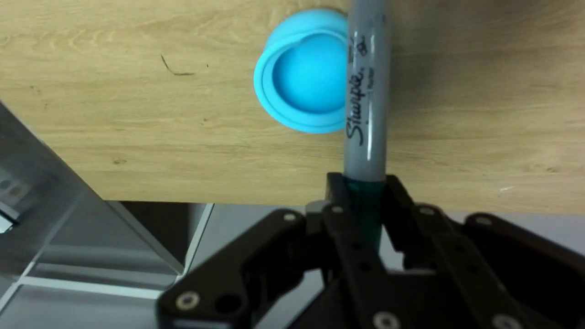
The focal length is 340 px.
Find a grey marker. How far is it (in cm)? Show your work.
Position in the image: (366, 100)
Endpoints: (346, 90), (389, 91)
Span in the image = sqrt((389 - 346)**2 + (91 - 90)**2) = 43 px
Real span ~ 1.9 cm
Distance from the camera = focal length * real span / span in the image = 340 * 1.9 / 43 = 15.0 cm
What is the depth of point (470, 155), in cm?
40.9
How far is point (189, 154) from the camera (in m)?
0.496
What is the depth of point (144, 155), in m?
0.513
